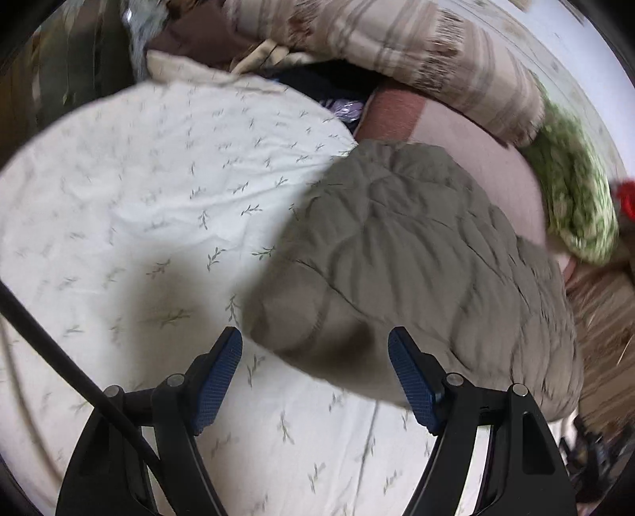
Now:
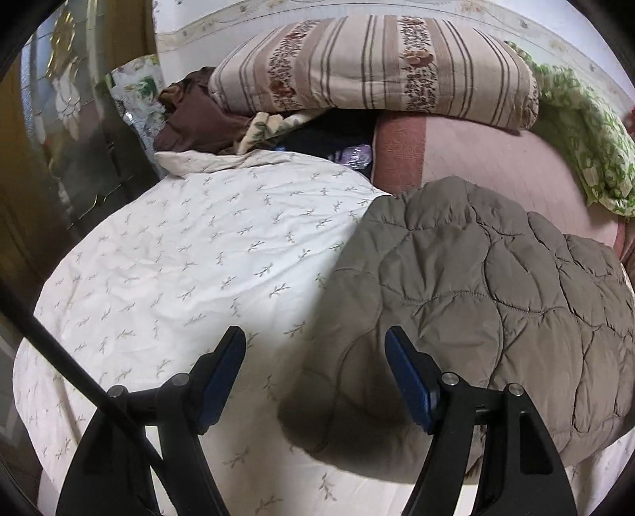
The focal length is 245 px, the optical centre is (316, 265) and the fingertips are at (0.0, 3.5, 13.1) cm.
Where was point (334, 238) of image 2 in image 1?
[312, 175]
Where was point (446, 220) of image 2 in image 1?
[428, 178]
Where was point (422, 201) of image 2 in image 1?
[410, 153]
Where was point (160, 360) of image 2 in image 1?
[111, 268]
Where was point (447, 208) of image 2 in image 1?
[431, 168]
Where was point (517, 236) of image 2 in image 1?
[478, 216]
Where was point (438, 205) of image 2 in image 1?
[424, 163]
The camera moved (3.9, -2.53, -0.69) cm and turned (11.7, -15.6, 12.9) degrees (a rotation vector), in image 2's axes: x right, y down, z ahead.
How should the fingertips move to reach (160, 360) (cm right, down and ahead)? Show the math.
Match in image 1: (111, 268)
Lens distortion: too large to triangulate
Estimated depth ≈ 20.8 cm
Right of the camera ≈ -16.7 cm
Down from the camera ≈ 10.1 cm
Offset = (right, down, depth) - fingertips = (-16.7, 10.1, 20.8) - (0.0, 3.5, 13.1) = (-16.7, 6.6, 7.7) cm
Between the fingers? no
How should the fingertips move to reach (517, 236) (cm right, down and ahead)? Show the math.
Match in image 1: (478, 216)
Lens distortion: too large to triangulate
Estimated depth ≈ 17.0 cm
Right of the camera ≈ 18.8 cm
Down from the camera ≈ -2.7 cm
Offset = (right, down, depth) - fingertips = (18.8, -2.7, 17.0) - (0.0, 3.5, 13.1) = (18.8, -6.2, 3.9) cm
Between the fingers? no
